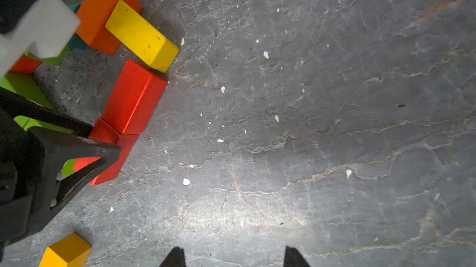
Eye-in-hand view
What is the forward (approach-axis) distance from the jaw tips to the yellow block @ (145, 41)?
5 inches.
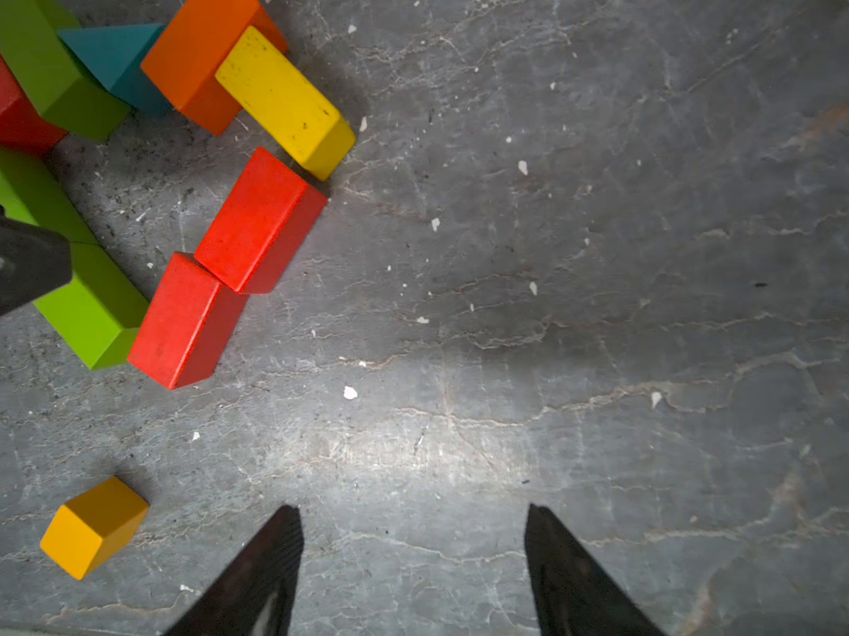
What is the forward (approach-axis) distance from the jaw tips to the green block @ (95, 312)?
4 inches.
